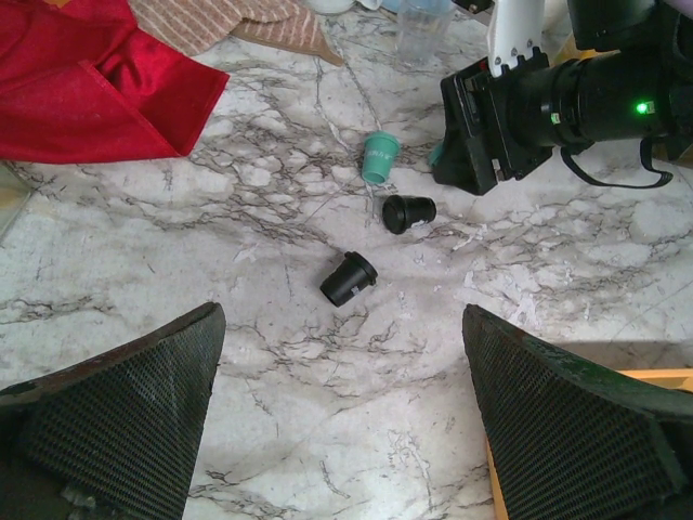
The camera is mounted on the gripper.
[INFO] the crumpled red cloth at x=87, y=87 vs the spot at pixel x=374, y=477 closest: The spot at pixel x=374, y=477
[INFO] depth at the spot at pixel x=622, y=67: 24.9cm
[INFO] Euclidean the teal pod at x=379, y=158–the crumpled red cloth at x=87, y=87: 26.2cm
[INFO] farther from camera (the spot at pixel x=675, y=113 vs the teal pod at x=379, y=158): The teal pod at x=379, y=158
[INFO] the spot at pixel x=169, y=265 z distance from camera: 36.0cm
